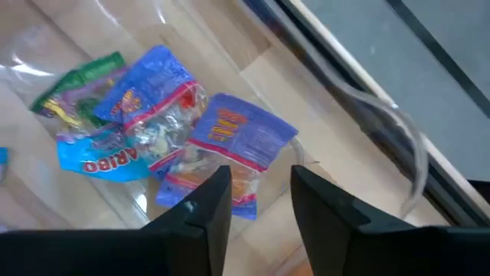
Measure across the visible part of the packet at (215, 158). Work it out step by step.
Real size ≈ 6.4 cm
Endpoints: (186, 144), (259, 180)
Size in pixels = √((259 - 186)² + (180 - 144)²) = 81 px
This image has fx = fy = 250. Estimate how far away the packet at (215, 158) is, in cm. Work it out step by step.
Depth = focal length · real size / size in pixels = 250 · 6.4 / 81 = 19.8 cm
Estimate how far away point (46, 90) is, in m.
0.190
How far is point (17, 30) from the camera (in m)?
0.193
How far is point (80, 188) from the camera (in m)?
0.186
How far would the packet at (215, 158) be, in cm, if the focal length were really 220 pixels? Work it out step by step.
Depth = focal length · real size / size in pixels = 220 · 6.4 / 81 = 17.4 cm
